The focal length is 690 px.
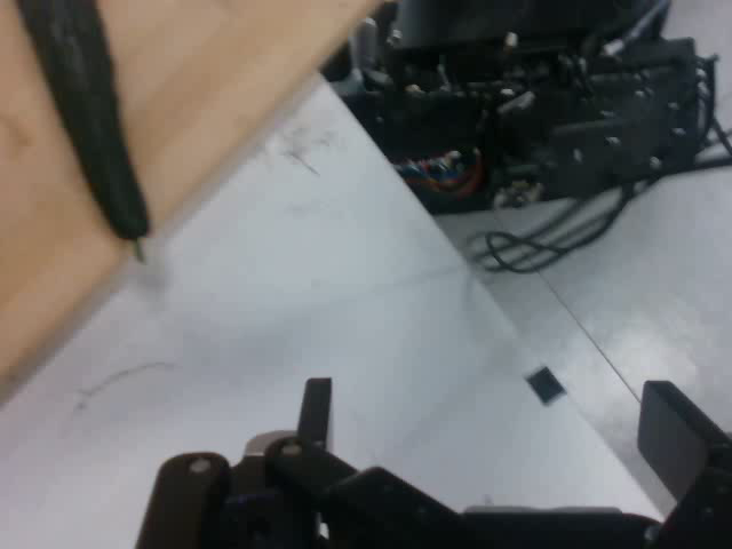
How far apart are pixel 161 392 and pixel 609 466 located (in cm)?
23.0

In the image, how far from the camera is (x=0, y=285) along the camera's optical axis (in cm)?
32.7

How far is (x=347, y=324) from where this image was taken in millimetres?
357

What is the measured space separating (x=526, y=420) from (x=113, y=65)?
272mm

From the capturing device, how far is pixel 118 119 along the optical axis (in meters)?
0.33

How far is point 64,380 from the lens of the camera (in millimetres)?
346

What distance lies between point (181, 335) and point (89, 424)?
0.201ft

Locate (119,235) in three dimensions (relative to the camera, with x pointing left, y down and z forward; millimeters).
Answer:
(118, -18, 332)

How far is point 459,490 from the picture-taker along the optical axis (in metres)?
0.35

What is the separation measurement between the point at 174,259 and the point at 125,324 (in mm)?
41

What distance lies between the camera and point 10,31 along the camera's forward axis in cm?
34.3

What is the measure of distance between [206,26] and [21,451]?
0.23 m

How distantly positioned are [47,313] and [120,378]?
0.05 meters

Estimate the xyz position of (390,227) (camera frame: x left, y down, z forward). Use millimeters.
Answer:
(-12, -25, 362)

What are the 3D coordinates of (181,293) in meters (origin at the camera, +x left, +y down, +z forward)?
(0.094, 0.010, 0.353)

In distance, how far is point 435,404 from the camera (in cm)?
35.5

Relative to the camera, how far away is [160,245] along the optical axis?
0.35 metres

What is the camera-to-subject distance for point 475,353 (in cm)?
35.9
